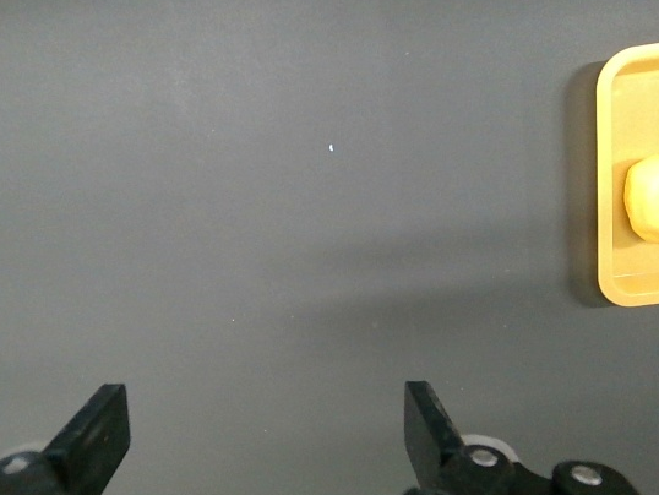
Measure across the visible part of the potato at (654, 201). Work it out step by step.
Actual size ≈ 8.8 cm
Opposite edges: (654, 154), (654, 243)
Size in the image = 243 - 154 = 89 px
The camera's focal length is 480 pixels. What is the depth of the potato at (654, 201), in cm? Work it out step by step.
Distance = focal length · actual size / size in the image = 480 · 8.8 / 89 = 47.5 cm
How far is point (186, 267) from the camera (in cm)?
52.4
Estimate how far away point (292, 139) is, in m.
0.496
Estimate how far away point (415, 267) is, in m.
0.520
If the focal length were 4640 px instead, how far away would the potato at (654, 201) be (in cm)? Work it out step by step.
Distance = focal length · actual size / size in the image = 4640 · 8.8 / 89 = 458.8 cm
